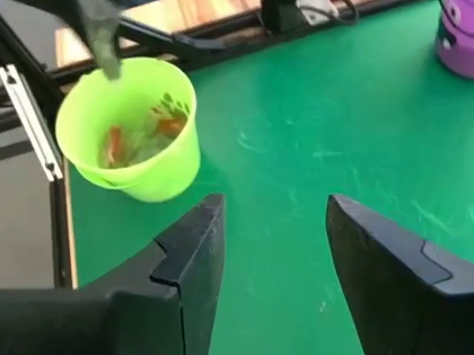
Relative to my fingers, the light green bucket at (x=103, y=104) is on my left.
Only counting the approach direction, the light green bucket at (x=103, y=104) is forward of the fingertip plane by 0.325 m.
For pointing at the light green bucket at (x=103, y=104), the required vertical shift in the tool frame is down.
